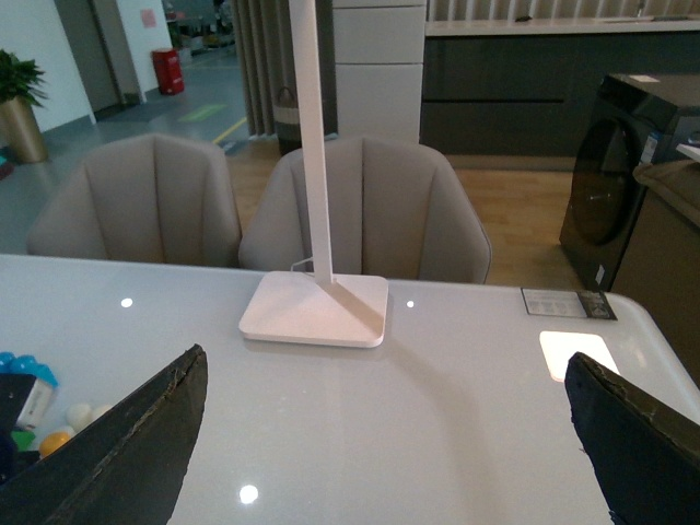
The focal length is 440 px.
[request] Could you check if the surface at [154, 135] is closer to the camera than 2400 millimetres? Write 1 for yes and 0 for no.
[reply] 1
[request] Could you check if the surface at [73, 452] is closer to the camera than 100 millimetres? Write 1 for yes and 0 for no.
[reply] 1
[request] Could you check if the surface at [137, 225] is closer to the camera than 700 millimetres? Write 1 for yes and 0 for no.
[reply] 0
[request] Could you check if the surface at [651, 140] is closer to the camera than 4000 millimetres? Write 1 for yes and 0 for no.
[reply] 1
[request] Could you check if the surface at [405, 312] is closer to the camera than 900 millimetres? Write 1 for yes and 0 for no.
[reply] 1
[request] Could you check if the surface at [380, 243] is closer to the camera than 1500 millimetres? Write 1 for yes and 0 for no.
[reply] 1
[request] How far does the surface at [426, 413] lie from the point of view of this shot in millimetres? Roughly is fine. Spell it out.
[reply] Five hundred fifty-one millimetres.
